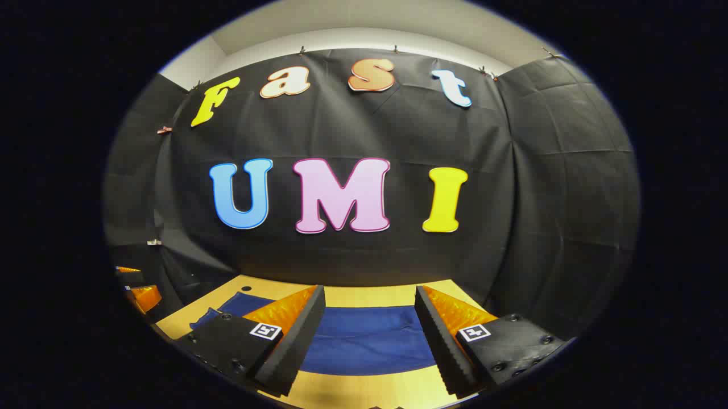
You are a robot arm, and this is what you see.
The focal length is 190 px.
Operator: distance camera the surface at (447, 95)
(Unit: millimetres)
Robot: 548 millimetres
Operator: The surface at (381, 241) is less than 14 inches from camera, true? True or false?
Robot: False
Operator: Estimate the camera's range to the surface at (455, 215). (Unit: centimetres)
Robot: 69.0 centimetres
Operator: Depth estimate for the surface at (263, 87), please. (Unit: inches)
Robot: 20.8 inches
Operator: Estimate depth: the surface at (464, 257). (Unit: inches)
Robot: 29.6 inches
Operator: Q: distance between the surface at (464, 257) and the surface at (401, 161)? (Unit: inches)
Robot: 23.2 inches
